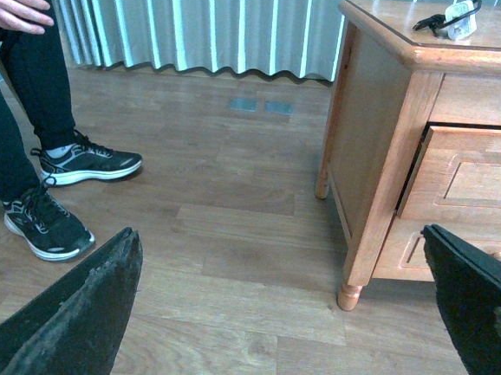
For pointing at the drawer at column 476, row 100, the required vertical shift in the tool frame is down.
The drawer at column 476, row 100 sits 42.3 centimeters from the gripper's fingertips.
